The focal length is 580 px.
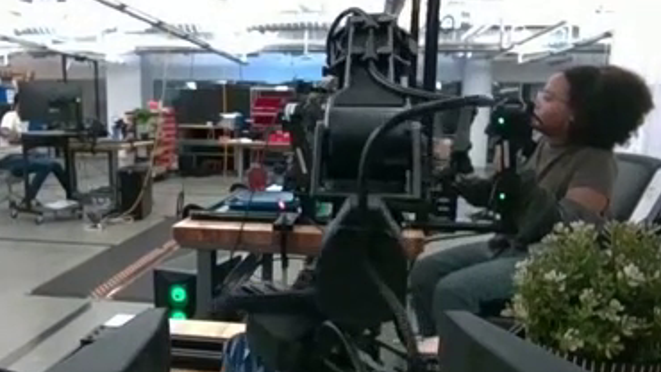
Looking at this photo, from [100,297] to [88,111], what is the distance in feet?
8.505

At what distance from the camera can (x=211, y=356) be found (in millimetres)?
764

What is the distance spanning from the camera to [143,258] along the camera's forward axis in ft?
14.014

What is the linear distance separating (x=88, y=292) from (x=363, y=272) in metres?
3.520

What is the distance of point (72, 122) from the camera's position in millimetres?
5293

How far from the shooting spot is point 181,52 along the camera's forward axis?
18.053 feet

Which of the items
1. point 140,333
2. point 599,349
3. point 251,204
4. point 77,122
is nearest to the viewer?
point 140,333

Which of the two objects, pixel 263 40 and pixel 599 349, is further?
pixel 263 40

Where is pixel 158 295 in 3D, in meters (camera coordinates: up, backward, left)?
(-0.496, -2.523, 0.780)

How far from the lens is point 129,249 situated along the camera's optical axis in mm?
4502

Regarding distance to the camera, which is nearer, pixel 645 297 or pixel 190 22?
pixel 645 297

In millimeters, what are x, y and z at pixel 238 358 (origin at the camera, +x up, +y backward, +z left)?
(-159, -517, 85)

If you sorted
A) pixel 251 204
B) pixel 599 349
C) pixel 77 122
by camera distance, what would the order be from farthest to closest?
pixel 77 122 > pixel 251 204 > pixel 599 349

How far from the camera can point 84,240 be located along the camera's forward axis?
478.1cm

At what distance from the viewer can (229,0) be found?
17.555 ft

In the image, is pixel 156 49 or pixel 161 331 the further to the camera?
pixel 156 49

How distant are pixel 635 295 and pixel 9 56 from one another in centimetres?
601.9

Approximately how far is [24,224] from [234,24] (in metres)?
2.706

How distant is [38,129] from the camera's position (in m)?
5.263

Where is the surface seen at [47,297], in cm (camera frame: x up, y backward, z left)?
(-68.6, -336.6, 175.1)

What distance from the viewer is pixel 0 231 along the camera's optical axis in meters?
4.915

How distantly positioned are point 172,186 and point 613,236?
543.6cm

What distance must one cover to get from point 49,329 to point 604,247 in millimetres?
2968
